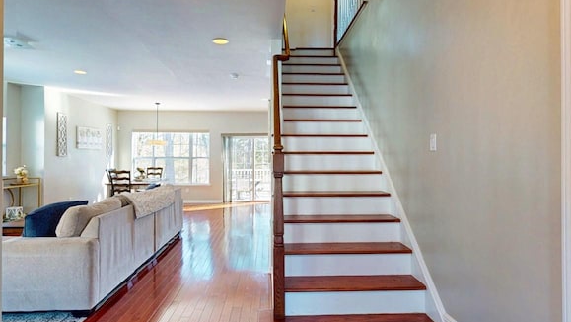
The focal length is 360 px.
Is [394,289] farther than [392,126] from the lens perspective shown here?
No

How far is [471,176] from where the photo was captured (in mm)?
1844

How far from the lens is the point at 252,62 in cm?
478

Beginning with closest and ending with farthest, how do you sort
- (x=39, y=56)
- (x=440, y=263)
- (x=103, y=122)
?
(x=440, y=263) < (x=39, y=56) < (x=103, y=122)

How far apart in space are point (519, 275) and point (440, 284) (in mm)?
745

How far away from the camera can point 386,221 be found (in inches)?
111

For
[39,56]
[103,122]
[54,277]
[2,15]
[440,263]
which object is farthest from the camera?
[103,122]

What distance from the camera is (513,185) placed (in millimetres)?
1538

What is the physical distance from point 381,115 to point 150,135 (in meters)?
7.86

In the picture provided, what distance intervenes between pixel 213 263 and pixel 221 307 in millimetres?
1274

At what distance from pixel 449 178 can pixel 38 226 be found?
3187 millimetres

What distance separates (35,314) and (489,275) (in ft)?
10.7

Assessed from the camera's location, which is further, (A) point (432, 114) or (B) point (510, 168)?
(A) point (432, 114)

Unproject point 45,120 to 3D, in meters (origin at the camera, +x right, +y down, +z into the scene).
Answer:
(-4.43, -0.74, 6.51)

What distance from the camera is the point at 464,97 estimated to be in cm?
190

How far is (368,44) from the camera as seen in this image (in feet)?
12.8

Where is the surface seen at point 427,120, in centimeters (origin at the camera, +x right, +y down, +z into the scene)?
(92, -26, 235)

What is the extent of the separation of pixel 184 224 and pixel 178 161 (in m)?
3.53

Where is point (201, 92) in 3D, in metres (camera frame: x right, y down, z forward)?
(-1.65, -1.34, 6.98)

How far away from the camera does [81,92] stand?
6.94 metres

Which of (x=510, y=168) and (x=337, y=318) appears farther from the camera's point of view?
(x=337, y=318)

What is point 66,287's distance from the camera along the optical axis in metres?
2.75

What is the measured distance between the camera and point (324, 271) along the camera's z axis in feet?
8.51
